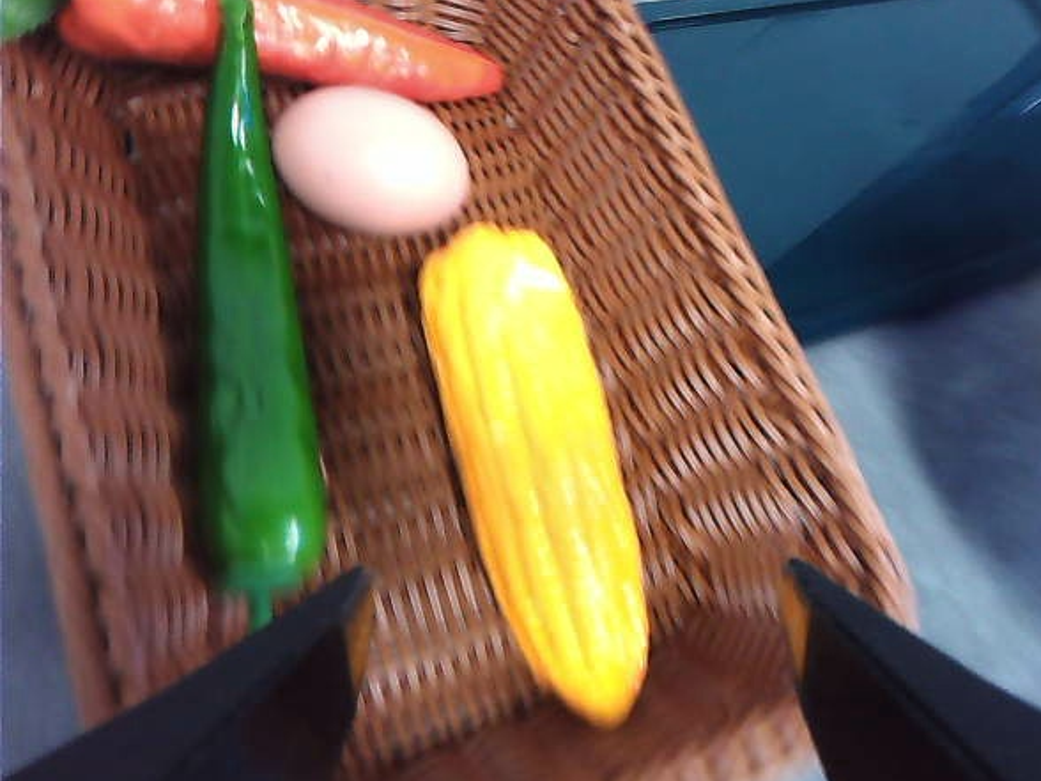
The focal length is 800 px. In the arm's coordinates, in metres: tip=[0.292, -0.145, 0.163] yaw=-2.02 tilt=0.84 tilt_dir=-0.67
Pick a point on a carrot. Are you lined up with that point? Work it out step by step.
Carrot: pixel (337, 38)
Where the gripper would land, going straight down: (478, 681)
Error right in the image ~ -0.061 m
Error up in the image ~ 0.184 m
Image right, in the arm's axes = (cos(yaw), sin(yaw)) = (cos(-2.02), sin(-2.02)) = (-0.434, -0.901)
Image up, in the arm's axes = (-sin(yaw), cos(yaw)) = (0.901, -0.434)
Move = error right * image right + error up * image up = -0.061 * (-0.434, -0.901) + 0.184 * (0.901, -0.434) = (0.192, -0.025) m
Goal = tip + move = (0.292, -0.145) + (0.192, -0.025) = (0.484, -0.170) m
Length of the move = sqrt(0.192**2 + (-0.025)**2) = 0.194 m
Lined up (within 0.02 m)? 0.194 >= 0.02, so no
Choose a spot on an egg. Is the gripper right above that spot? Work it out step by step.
Egg: pixel (370, 160)
Where the gripper would land, going straight down: (478, 681)
Error right in the image ~ -0.046 m
Error up in the image ~ 0.142 m
Image right, in the arm's axes = (cos(yaw), sin(yaw)) = (cos(-2.02), sin(-2.02)) = (-0.434, -0.901)
Image up, in the arm's axes = (-sin(yaw), cos(yaw)) = (0.901, -0.434)
Move = error right * image right + error up * image up = -0.046 * (-0.434, -0.901) + 0.142 * (0.901, -0.434) = (0.148, -0.020) m
Goal = tip + move = (0.292, -0.145) + (0.148, -0.020) = (0.440, -0.165) m
Length of the move = sqrt(0.148**2 + (-0.020)**2) = 0.149 m
Lined up (within 0.02 m)? 0.149 >= 0.02, so no
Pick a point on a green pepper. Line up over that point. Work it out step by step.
Green pepper: pixel (254, 356)
Where the gripper would land, going straight down: (478, 681)
Error right in the image ~ -0.070 m
Error up in the image ~ 0.079 m
Image right, in the arm's axes = (cos(yaw), sin(yaw)) = (cos(-2.02), sin(-2.02)) = (-0.434, -0.901)
Image up, in the arm's axes = (-sin(yaw), cos(yaw)) = (0.901, -0.434)
Move = error right * image right + error up * image up = -0.070 * (-0.434, -0.901) + 0.079 * (0.901, -0.434) = (0.102, 0.029) m
Goal = tip + move = (0.292, -0.145) + (0.102, 0.029) = (0.394, -0.116) m
Length of the move = sqrt(0.102**2 + 0.029**2) = 0.106 m
Already lined up (within 0.02 m)? 0.106 >= 0.02, so no
